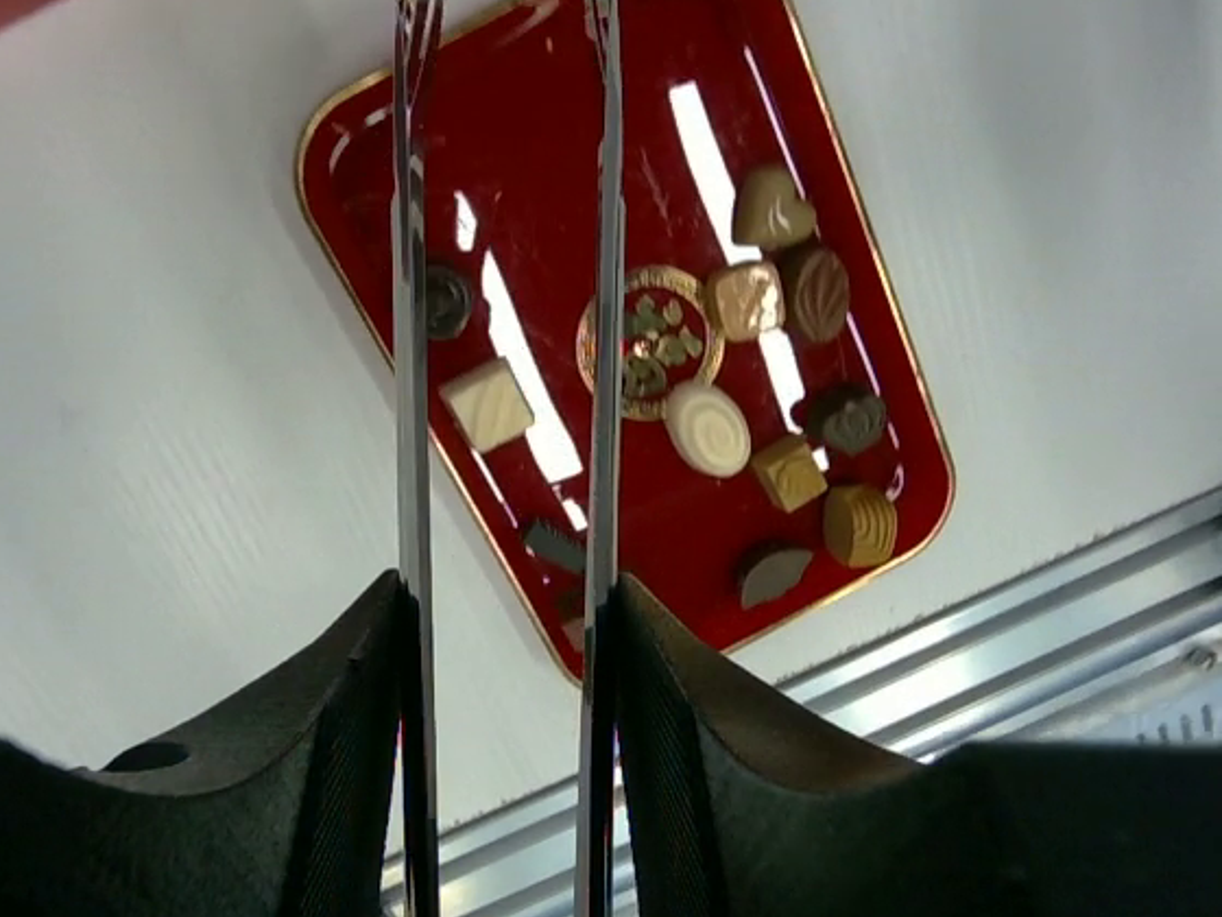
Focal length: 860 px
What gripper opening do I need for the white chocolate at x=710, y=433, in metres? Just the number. 0.027
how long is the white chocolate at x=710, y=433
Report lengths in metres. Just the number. 0.038
